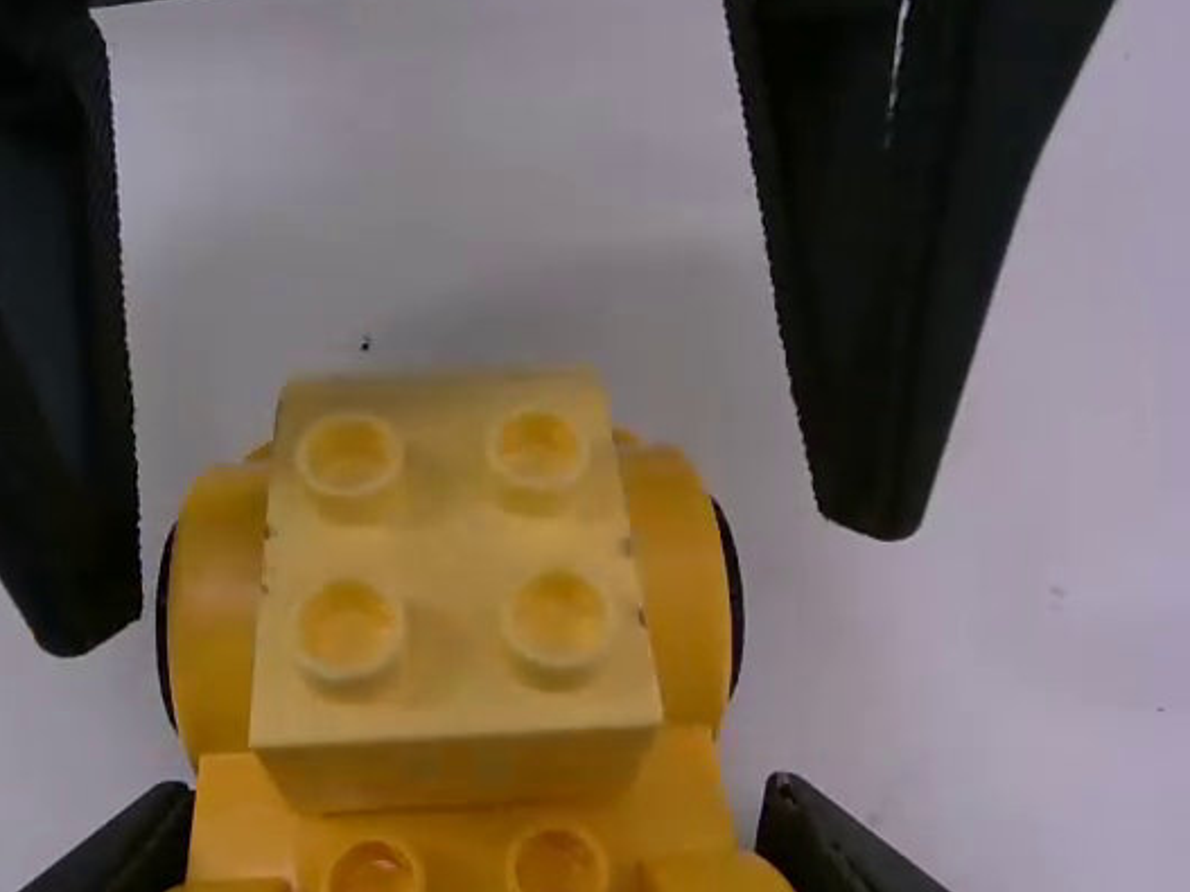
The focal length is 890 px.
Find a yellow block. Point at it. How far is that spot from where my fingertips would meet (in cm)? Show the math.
Where the fingertips would meet: at (476, 829), depth ≈ 9.5 cm
Yellow block: at (455, 653), depth ≈ 7.2 cm
Forward = object depth - fingertip depth = 7.2 - 9.5 = -2.3 cm
Right of the fingertips ≈ -0.2 cm
Down from the fingertips ≈ -2.3 cm
Straight-line distance = sqrt(forward^2 + right^2 + down^2) = sqrt((-2.3)^2 + (-0.2)^2 + (-2.3)^2) = 3.3 cm
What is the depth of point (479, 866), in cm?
7.9
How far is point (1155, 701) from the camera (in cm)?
10.9
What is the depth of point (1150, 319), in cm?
14.8
